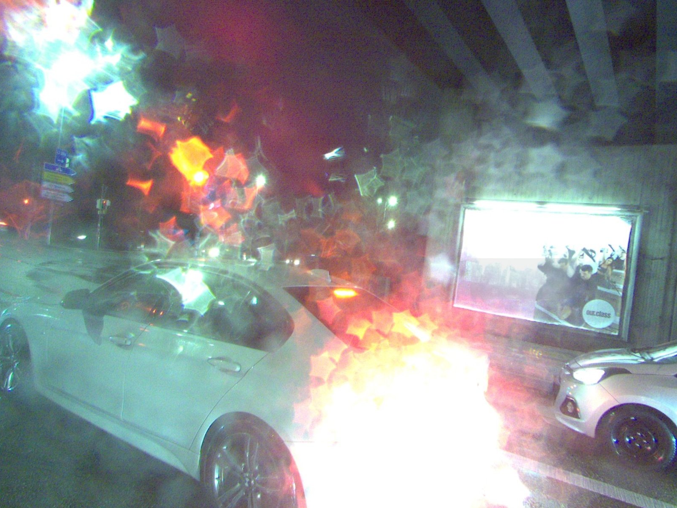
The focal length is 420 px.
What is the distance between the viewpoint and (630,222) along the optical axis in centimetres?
912

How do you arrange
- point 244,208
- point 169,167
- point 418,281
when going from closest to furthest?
point 418,281
point 169,167
point 244,208

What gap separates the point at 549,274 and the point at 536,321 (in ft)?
3.69

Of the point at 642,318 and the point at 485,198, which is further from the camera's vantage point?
the point at 485,198

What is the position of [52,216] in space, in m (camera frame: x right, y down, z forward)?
(-31.75, -4.02, 46.19)

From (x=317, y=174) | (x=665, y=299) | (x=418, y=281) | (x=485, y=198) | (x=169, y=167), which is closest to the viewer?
(x=665, y=299)

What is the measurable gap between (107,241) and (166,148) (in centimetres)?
4533

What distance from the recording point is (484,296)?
34.4ft

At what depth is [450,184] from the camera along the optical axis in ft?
36.8

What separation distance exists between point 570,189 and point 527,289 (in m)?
2.44

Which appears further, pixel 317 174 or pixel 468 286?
pixel 317 174

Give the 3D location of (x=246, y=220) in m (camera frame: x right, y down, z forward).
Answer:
(-14.96, -5.13, 67.56)

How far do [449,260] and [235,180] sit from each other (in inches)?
2666

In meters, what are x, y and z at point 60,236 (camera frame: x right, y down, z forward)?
(-29.03, -1.75, 43.49)

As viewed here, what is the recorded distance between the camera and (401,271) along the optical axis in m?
14.6

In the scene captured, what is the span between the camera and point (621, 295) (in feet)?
29.9

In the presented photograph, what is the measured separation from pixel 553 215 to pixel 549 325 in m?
2.48

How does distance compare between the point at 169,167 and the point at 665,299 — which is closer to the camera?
the point at 665,299

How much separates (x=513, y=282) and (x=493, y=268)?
0.55 metres

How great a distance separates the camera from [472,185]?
35.9 ft

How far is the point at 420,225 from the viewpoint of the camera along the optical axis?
1772cm

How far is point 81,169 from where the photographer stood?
2529cm

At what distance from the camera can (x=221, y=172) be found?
62.1m
